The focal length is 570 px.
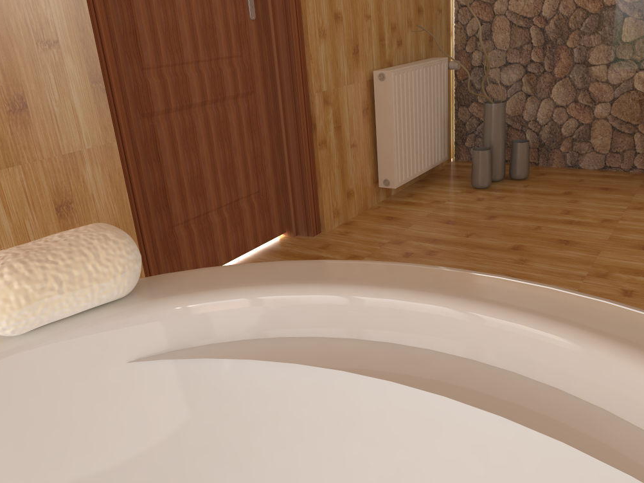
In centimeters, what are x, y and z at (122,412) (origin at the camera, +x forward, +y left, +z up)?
(59, 21, -18)

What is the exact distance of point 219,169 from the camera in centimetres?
233

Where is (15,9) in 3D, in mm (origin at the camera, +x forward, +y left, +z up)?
(1453, 781, 590)

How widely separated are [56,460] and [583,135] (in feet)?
11.1

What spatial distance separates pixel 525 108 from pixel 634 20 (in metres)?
0.71

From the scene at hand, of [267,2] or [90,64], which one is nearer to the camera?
[90,64]

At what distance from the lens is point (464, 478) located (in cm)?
56

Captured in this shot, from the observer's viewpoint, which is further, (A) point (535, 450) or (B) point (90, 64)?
(B) point (90, 64)

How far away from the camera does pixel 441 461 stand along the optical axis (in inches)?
22.4

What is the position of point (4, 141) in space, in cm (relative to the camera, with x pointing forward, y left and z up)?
(148, 82, 26)

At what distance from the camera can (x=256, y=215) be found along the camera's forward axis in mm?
2546

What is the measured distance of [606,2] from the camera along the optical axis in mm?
3031

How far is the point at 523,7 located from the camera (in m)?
3.02

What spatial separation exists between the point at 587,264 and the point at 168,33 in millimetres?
1773

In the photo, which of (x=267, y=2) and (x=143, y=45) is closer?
(x=143, y=45)

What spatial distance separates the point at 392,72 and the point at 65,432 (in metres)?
2.52

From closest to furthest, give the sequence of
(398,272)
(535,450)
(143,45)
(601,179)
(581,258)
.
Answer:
(535,450) → (398,272) → (143,45) → (581,258) → (601,179)

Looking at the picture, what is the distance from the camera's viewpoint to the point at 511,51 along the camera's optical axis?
3391 millimetres

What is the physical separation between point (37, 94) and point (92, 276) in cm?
121

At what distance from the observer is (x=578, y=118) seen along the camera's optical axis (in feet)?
10.8

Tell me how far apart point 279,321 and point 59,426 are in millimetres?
236

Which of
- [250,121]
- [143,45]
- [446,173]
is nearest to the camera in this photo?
[143,45]

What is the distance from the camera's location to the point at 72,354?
0.55 m
